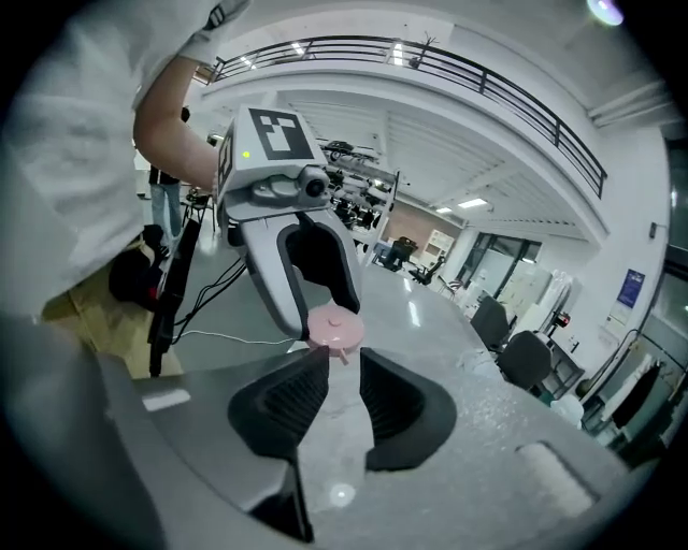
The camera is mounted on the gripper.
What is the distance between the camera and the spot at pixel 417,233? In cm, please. Approx. 506.3 cm
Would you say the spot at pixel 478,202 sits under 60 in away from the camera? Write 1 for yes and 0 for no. 0
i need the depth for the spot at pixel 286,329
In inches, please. Approx. 4.6 in
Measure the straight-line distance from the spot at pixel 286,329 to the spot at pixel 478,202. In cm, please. Approx. 399.8 cm
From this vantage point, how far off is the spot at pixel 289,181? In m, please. Approx. 0.135 m
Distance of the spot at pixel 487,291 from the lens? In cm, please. Approx. 355.3 cm
